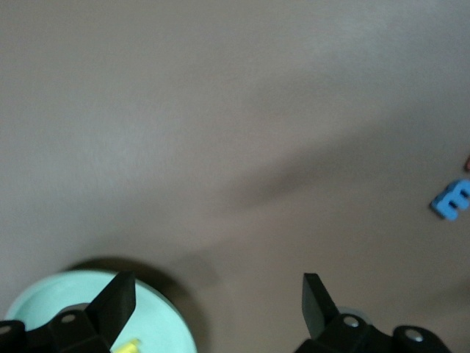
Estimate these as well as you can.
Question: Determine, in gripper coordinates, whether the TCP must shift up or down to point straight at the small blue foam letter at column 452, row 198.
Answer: Up

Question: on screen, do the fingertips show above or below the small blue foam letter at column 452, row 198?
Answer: Below

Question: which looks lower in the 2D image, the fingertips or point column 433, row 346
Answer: Point column 433, row 346

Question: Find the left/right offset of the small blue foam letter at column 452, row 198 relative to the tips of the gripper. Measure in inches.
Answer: Right by 8.3 inches

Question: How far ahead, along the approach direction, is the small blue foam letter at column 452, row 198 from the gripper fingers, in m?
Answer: About 0.103 meters

